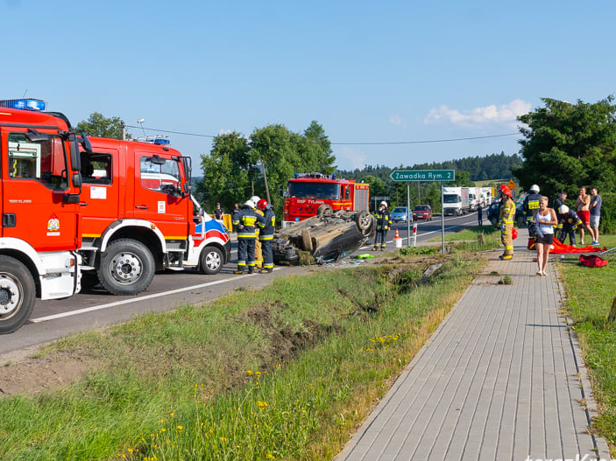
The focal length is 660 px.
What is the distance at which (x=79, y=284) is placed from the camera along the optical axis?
32.1ft

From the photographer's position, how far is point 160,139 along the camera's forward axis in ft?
48.6

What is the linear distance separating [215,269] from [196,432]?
1116cm

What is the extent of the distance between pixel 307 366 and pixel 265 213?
8864 millimetres

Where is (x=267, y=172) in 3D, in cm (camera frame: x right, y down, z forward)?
(-445, -637, 7242)

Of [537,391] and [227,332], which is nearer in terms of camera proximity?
[537,391]

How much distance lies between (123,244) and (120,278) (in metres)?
0.63

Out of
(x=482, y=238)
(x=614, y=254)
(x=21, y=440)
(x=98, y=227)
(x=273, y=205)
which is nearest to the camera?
(x=21, y=440)

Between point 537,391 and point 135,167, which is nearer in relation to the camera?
point 537,391

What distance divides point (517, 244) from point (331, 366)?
16.6 metres

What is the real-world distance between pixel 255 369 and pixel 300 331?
223 cm

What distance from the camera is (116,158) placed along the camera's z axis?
12839mm

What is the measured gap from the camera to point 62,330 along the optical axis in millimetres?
9156

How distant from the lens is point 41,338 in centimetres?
863

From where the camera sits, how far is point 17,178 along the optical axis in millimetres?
8907

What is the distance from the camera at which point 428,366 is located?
6.91 metres

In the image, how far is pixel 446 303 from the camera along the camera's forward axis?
10716 millimetres

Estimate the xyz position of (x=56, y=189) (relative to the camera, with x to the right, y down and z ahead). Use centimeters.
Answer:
(-361, -59, 937)

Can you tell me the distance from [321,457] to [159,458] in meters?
1.18

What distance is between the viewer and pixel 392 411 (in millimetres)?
5411

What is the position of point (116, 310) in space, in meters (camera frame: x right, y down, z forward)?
(-3.13, 1.31, 10.72)

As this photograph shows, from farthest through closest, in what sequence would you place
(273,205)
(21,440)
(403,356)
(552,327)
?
(273,205)
(552,327)
(403,356)
(21,440)

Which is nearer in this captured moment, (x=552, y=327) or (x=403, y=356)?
(x=403, y=356)
